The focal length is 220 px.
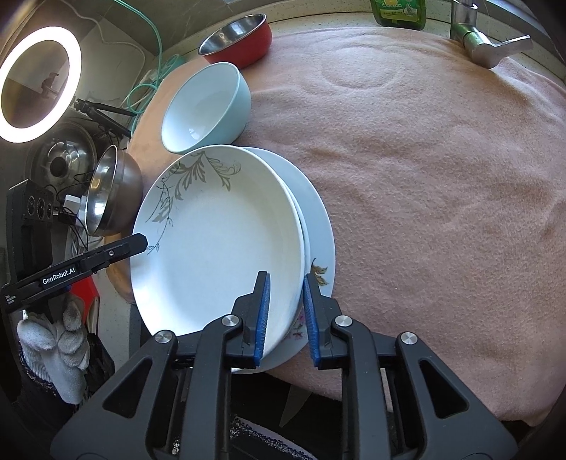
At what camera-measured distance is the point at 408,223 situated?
14.5 centimetres

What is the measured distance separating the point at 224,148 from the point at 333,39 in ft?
0.738

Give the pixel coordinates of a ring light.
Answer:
[38,88]

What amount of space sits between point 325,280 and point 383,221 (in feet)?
0.209

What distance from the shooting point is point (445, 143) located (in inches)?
5.48

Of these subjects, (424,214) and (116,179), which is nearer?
(424,214)

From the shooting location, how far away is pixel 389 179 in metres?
0.157

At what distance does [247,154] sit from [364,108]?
118mm

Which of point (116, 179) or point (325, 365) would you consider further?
point (116, 179)

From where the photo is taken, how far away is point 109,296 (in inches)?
13.79

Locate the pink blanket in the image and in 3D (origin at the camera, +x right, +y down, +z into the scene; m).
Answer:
[424, 176], at (0.112, -0.037, 0.145)

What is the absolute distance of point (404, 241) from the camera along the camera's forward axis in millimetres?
144

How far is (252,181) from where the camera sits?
0.159 meters

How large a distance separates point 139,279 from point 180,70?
1.418ft

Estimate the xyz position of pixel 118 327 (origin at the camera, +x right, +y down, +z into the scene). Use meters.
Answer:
(-0.354, 0.223, 0.324)

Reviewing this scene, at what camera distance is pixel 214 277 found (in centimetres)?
17.2

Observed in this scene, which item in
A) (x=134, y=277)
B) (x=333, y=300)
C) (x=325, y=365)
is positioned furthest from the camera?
(x=134, y=277)

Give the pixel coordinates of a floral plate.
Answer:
(299,327)

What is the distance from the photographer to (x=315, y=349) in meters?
0.068

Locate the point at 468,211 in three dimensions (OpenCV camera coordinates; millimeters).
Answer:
(144, -9, 126)
